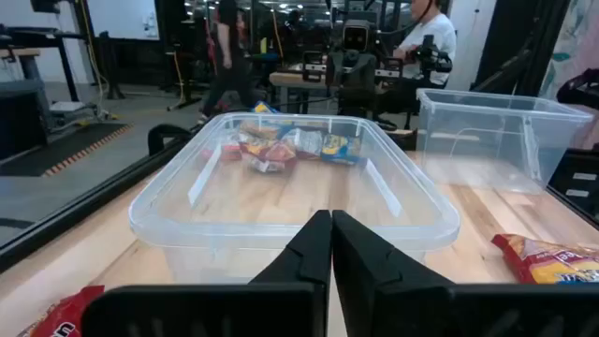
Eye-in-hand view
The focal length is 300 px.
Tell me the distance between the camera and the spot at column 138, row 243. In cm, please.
38.0 centimeters
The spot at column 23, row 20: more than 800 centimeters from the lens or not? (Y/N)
N
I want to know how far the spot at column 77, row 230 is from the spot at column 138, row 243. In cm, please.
9.4 centimeters
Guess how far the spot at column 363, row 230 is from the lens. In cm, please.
8.6 centimeters
